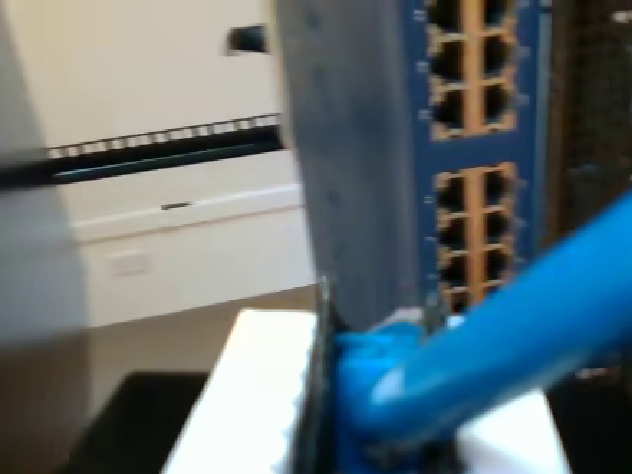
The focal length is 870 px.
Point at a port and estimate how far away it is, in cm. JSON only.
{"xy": [450, 58], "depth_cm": 25.2}
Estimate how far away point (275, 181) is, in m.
2.672
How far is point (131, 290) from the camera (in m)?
2.651
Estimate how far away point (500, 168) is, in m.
0.276
